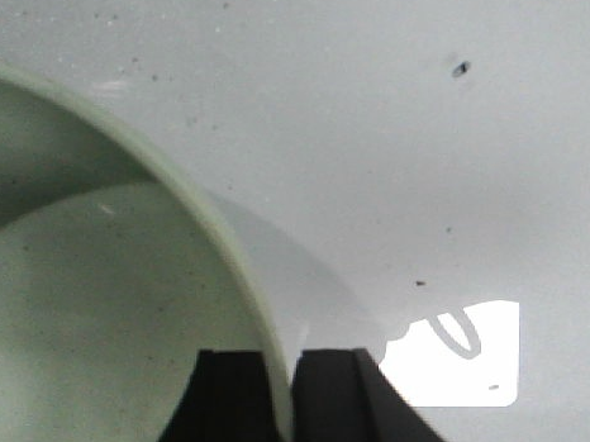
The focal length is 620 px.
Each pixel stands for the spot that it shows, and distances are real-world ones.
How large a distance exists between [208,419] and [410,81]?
10.5cm

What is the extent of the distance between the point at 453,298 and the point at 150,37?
0.106m

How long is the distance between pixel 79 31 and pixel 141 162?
42 millimetres

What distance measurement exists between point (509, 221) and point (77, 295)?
0.114m

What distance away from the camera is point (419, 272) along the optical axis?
0.169m

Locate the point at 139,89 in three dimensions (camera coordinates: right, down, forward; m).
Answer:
(-0.041, -0.035, 0.164)

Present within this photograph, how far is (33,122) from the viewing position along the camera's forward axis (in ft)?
0.459

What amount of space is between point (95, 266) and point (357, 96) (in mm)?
80

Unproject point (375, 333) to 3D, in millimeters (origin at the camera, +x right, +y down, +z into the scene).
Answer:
(22, 31, 172)

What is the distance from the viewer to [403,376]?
173 millimetres

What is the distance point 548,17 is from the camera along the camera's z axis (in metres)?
0.158

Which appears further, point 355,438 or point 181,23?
point 181,23

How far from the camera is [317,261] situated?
0.169m

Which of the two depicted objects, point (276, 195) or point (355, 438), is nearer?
point (355, 438)

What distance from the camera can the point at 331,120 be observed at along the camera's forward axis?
0.164m

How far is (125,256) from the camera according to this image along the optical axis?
156 millimetres

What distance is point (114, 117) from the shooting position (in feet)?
0.504

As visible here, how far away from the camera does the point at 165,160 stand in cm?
15.6

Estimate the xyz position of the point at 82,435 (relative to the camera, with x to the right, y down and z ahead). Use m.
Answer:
(-0.055, 0.056, 0.160)

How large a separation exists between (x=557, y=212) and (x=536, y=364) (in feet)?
0.136
